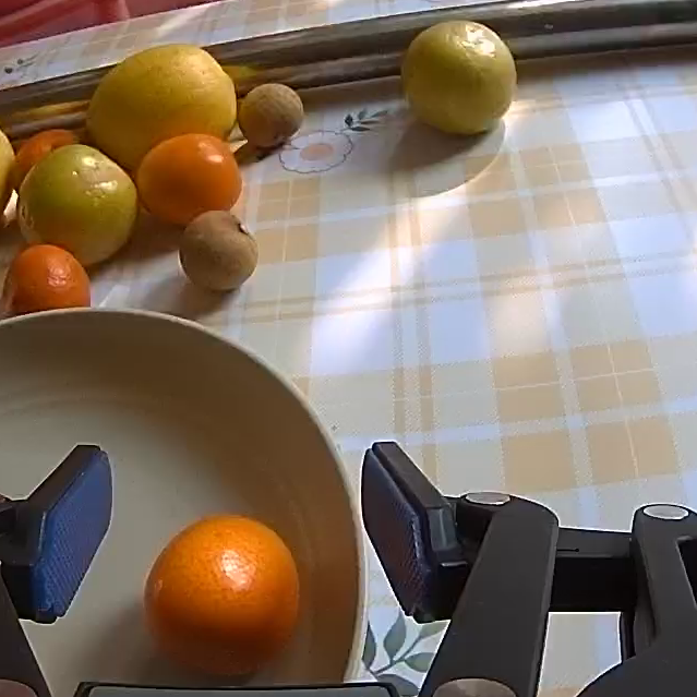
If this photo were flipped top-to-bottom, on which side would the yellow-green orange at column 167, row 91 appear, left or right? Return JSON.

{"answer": "left"}

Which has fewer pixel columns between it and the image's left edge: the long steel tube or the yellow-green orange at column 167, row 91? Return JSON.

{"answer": "the yellow-green orange"}

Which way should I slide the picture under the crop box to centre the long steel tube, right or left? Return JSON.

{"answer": "left"}

